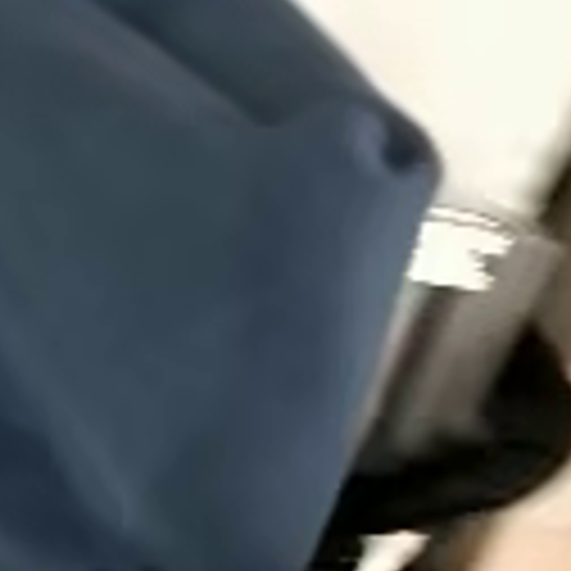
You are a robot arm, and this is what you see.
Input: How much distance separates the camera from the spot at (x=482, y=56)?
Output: Depth: 37.0 cm.
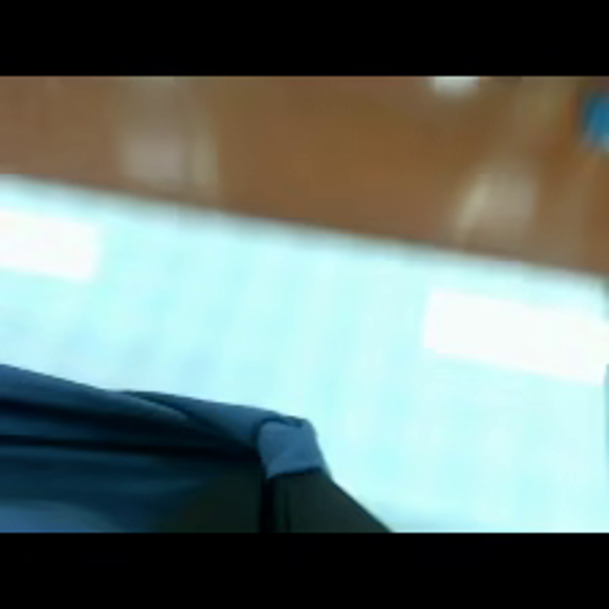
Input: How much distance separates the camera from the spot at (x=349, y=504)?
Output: Depth: 14.7 cm.
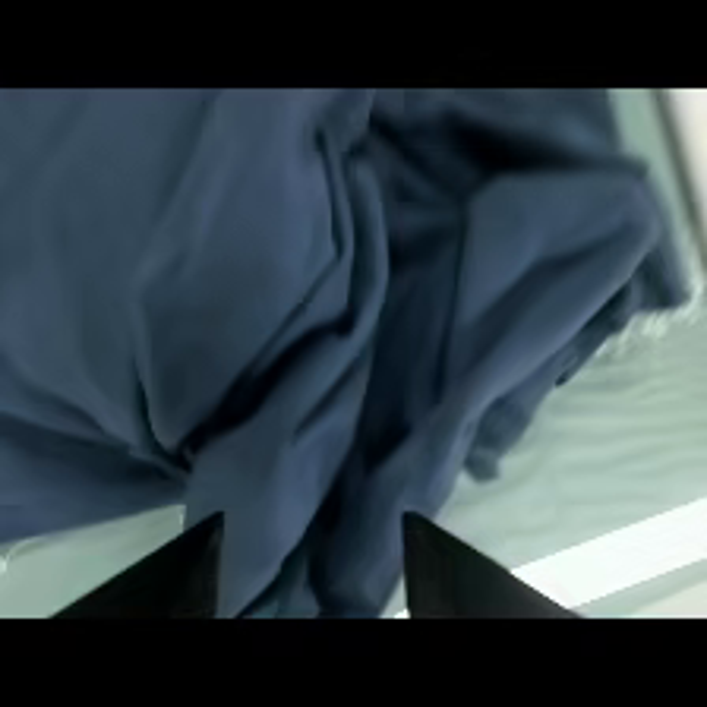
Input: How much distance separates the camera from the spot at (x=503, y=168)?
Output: Depth: 30.6 cm.
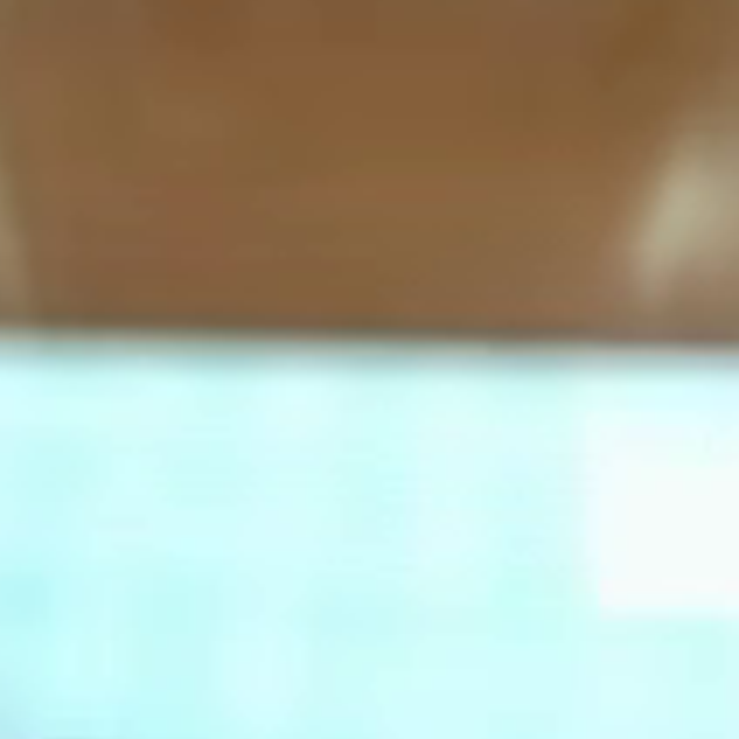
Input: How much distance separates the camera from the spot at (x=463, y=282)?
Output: Depth: 80.8 cm.
